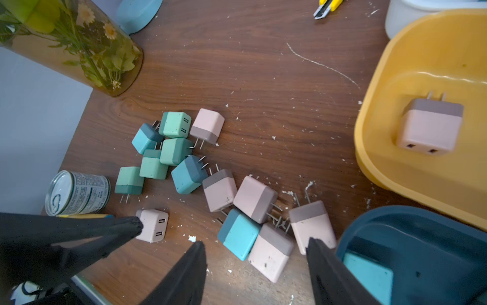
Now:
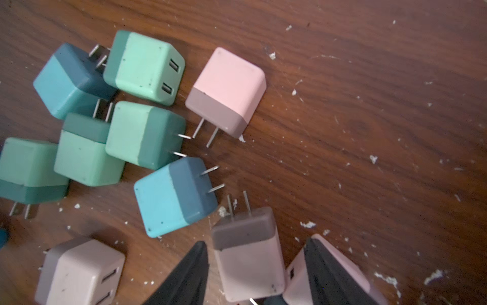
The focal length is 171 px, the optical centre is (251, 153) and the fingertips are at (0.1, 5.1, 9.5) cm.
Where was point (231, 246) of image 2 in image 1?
[209, 185]
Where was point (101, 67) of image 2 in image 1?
[157, 129]
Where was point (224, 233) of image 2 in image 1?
[207, 180]
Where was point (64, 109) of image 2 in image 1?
[143, 149]
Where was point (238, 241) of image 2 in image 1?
[212, 182]
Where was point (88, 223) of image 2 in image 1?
[152, 204]
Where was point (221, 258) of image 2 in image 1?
[206, 191]
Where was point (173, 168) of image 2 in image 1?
[186, 160]
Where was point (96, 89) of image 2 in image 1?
[155, 138]
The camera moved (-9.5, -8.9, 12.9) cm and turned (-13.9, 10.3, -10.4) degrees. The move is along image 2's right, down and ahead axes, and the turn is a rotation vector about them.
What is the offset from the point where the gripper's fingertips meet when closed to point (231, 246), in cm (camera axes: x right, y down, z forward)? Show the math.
Match in image 1: (209, 185)
Lens distortion: small
With the camera's turn undone = (209, 185) rotated by (13.9, -10.3, 10.4) degrees = (174, 133)
Disparity in y = 133 − 246 = -113 px
Pixels from centre = 133 − 153 = -20 px
Depth = (focal length × move down − pixels from centre × move ahead) / disparity = (171 × (-8.9) − (-20) × 12.9) / (-113) = (-1521.9 − (-258)) / (-113) = -1263.9 / (-113) = 11.2 cm
Right of the camera ≈ -1.3 cm
Down from the camera ≈ 5.7 cm
From the fingertips = (right, down, depth) − fingertips = (-1.3, 5.7, 11.2) − (0.1, 5.1, 9.5) = (-1.4, 0.6, 1.7) cm
Would closing now pinch that exact spot? maybe
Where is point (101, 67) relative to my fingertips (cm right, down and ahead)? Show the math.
Match in image 1: (157, 129)
Lens distortion: small, but non-square pixels can throw off triangulation
Estimated depth ≈ 15.1 cm
Right of the camera ≈ -13.4 cm
Down from the camera ≈ -7.1 cm
From the fingertips = (right, down, depth) − fingertips = (-13.4, -7.1, 15.1) − (0.1, 5.1, 9.5) = (-13.5, -12.2, 5.6) cm
Would closing now pinch that exact spot? no
